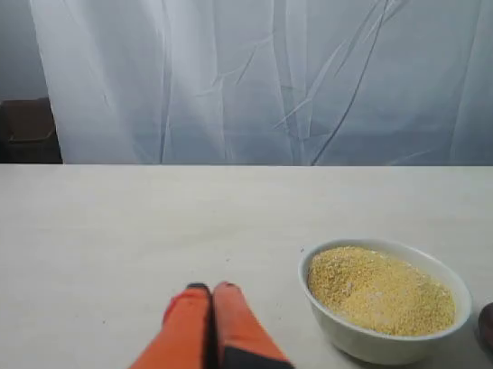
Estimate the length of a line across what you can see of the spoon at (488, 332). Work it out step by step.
Real span ≈ 4.3 cm
Opposite edges: (488, 303), (488, 353)
Apparent span = 353 - 303 = 50 px
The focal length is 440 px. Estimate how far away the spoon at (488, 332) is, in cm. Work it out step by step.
Distance from the camera = focal length × real span / apparent span = 440 × 4.3 / 50 = 37.8 cm
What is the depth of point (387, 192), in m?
0.60
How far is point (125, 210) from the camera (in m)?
0.57
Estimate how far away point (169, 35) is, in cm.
73.9
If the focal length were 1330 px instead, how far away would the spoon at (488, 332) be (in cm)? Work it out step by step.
Distance from the camera = focal length × real span / apparent span = 1330 × 4.3 / 50 = 114.4 cm
